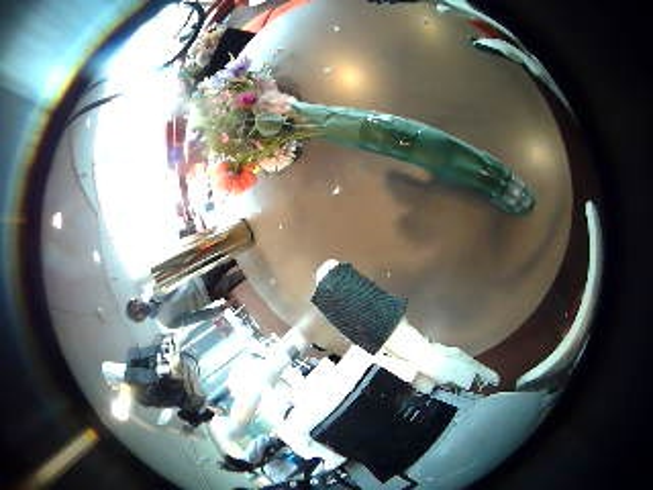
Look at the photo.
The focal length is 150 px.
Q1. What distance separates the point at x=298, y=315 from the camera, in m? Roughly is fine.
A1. 0.44 metres

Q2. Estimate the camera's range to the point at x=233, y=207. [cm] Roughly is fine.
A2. 42 centimetres

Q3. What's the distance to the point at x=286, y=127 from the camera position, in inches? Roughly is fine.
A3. 6 inches

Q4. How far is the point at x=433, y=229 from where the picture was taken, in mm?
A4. 154 millimetres

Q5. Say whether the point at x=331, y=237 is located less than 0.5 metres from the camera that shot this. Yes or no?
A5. yes

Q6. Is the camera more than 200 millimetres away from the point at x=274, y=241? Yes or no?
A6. yes

